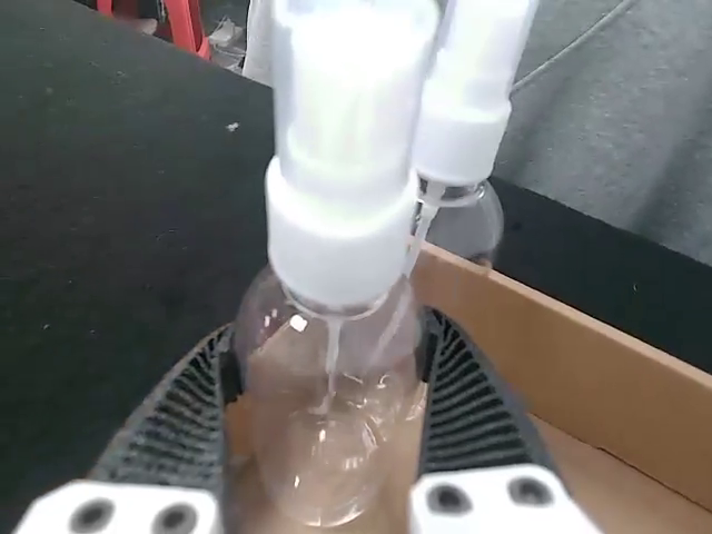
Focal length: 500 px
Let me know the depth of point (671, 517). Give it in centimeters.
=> 17.1cm.
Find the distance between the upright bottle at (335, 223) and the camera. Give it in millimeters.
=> 78mm.
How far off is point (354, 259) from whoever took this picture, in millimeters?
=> 83mm.
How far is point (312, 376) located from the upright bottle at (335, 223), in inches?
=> 1.6in.
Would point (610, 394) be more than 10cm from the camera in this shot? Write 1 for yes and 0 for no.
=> 1
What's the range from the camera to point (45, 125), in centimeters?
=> 32.3cm.
